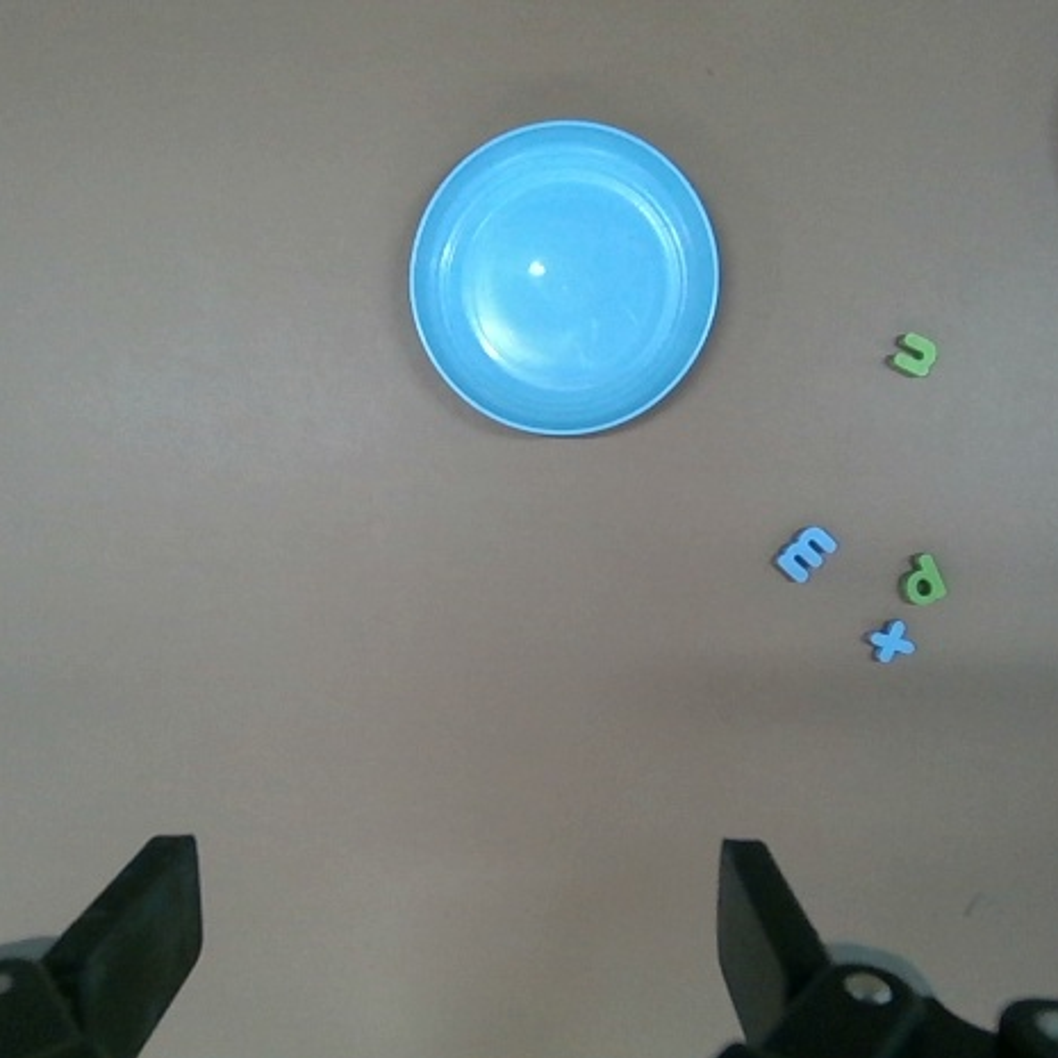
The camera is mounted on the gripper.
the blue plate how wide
19.7 cm
